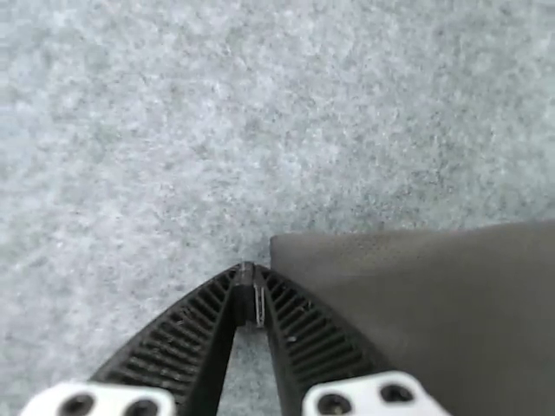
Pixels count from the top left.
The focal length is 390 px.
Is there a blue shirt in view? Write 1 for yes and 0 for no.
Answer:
0
I'd like the distance from the camera to the dark shirt @ (416, 302). No need to be exact.
Answer:
0.12 m
